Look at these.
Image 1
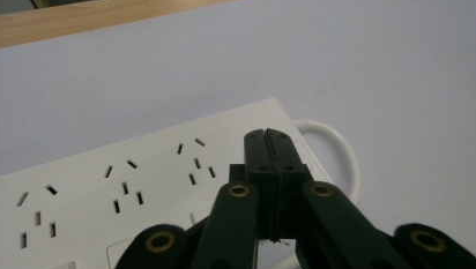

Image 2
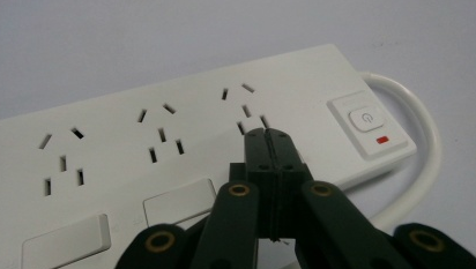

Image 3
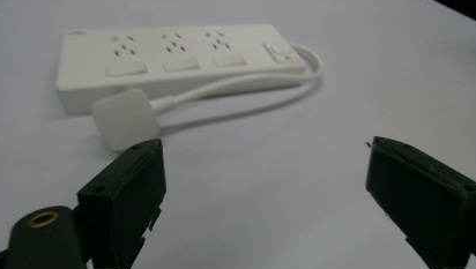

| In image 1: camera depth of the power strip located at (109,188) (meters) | 0.144 |
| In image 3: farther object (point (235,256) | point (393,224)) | point (393,224) |
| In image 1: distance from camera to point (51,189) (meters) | 0.141 |
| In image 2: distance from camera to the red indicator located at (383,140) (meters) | 0.126 |
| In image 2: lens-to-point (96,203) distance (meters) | 0.103 |
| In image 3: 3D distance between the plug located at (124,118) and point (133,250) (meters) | 0.113 |
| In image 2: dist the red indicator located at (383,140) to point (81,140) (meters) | 0.147 |
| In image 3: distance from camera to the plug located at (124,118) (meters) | 0.166 |
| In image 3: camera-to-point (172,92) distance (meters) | 0.211 |
